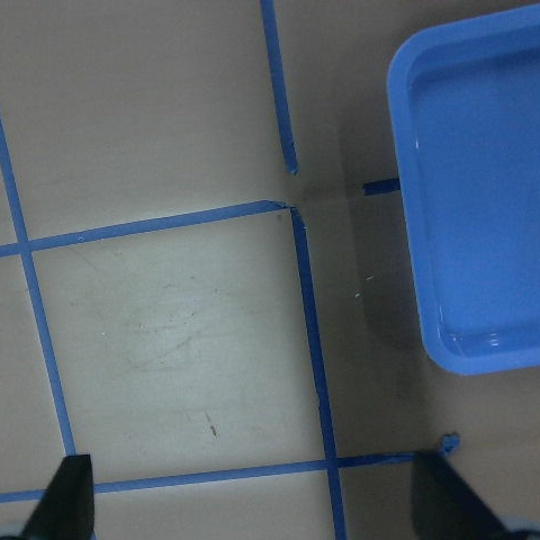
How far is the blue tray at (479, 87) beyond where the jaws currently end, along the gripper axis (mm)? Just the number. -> 267
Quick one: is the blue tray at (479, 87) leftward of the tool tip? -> no
